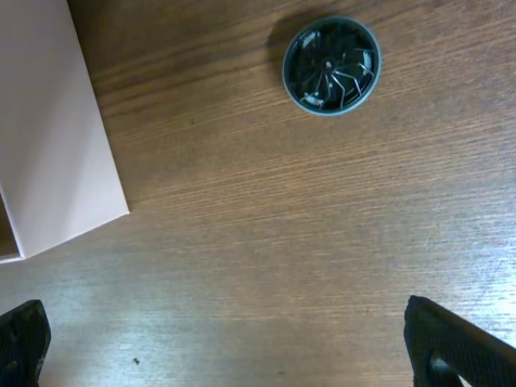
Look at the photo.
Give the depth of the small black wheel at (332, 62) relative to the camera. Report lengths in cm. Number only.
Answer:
18.9
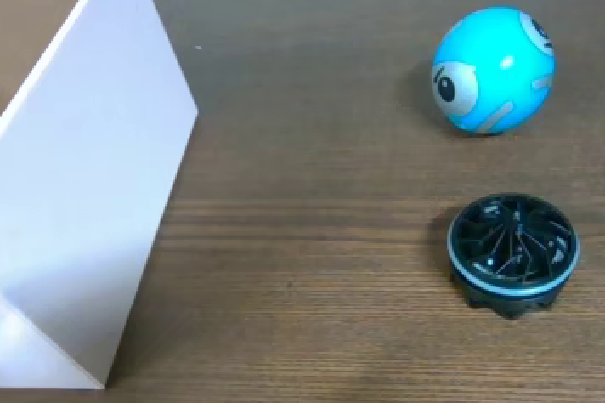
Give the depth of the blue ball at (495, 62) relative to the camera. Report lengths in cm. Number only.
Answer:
25.6
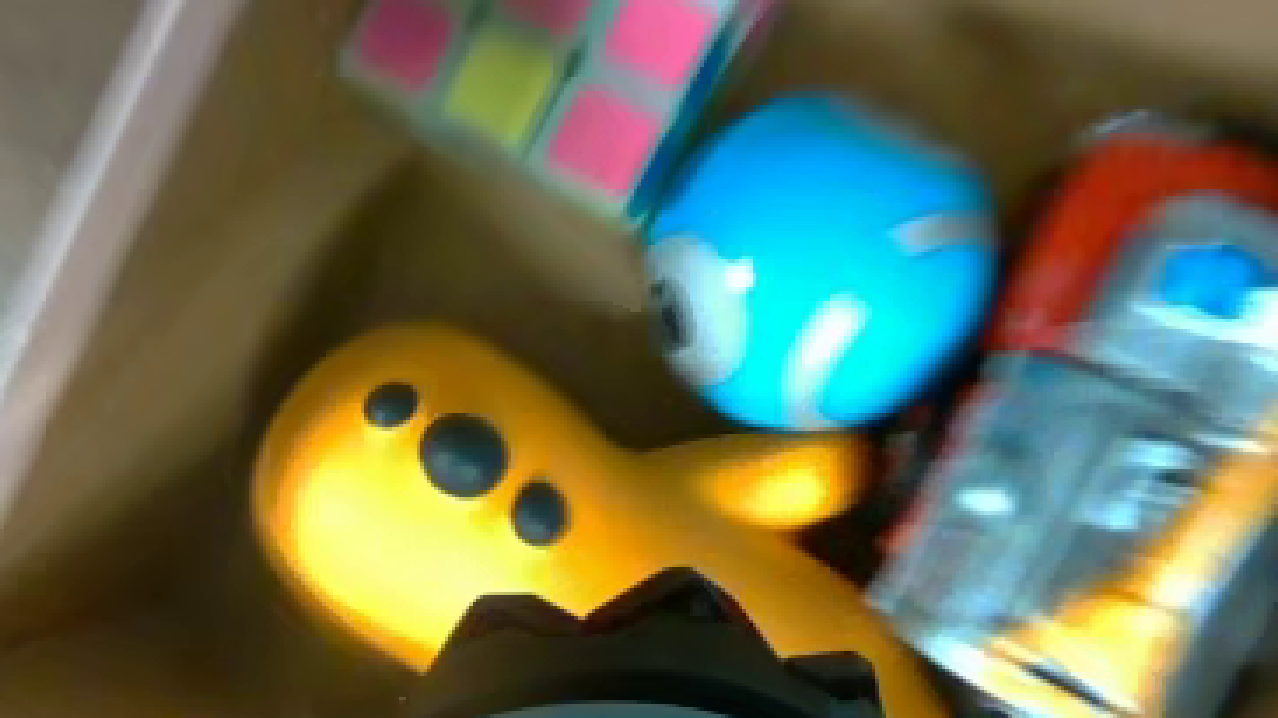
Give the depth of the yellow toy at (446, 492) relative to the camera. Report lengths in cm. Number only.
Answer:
17.6
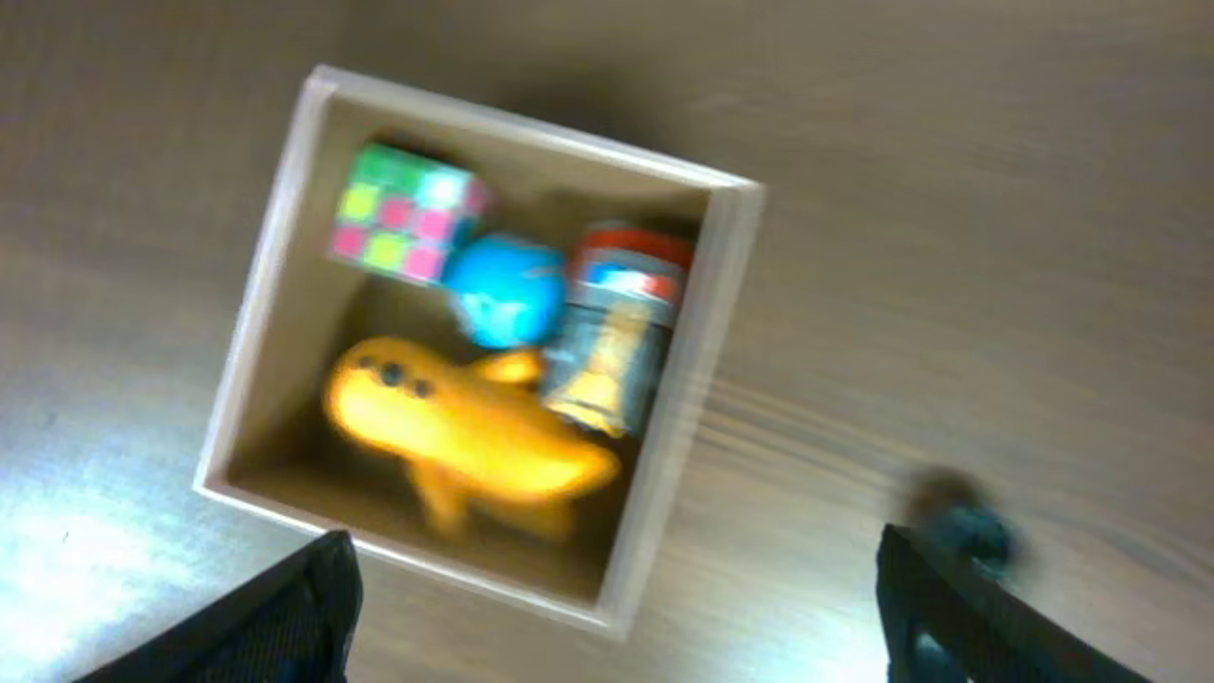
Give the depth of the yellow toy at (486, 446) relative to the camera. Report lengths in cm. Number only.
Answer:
28.4
